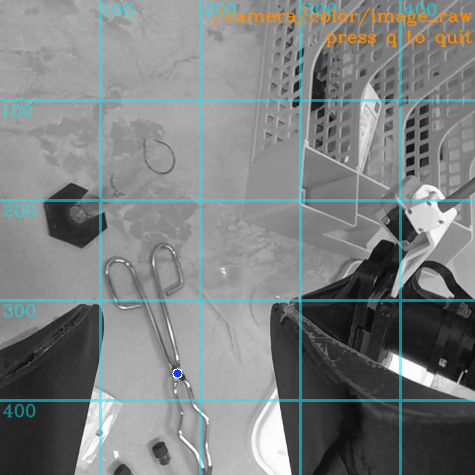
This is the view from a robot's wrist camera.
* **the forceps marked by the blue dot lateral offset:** 2.0 cm to the left
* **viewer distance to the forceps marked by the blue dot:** 40.0 cm
